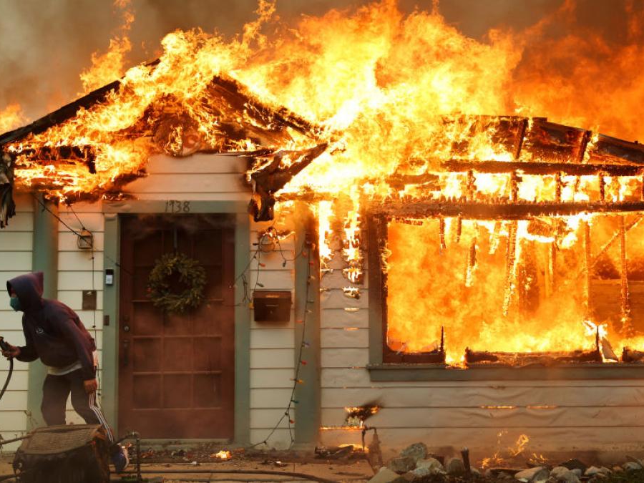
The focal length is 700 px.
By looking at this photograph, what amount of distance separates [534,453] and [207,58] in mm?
5824

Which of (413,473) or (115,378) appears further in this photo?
(115,378)

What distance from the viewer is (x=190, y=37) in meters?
8.16

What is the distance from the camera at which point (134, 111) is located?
8.10 metres

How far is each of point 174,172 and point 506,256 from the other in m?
4.03

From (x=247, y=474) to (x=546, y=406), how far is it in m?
3.49

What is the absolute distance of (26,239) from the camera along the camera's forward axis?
8278 millimetres

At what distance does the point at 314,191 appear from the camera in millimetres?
8168

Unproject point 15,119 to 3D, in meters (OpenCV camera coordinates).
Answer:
(-8.09, -3.23, 18.99)

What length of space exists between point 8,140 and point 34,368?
2560 millimetres

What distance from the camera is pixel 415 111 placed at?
816cm

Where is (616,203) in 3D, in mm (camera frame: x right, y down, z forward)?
(3440, -443, 8088)

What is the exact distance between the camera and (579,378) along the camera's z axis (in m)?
8.01

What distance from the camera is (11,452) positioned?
315 inches

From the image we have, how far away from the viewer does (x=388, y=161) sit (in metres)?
8.08

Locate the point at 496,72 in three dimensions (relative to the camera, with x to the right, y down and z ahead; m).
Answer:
(2.59, -2.51, 10.36)

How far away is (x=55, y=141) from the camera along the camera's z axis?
26.3 ft

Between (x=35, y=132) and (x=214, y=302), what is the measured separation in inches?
108

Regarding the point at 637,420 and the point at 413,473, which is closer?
the point at 413,473

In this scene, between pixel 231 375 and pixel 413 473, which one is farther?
pixel 231 375

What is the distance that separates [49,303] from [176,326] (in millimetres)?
1921
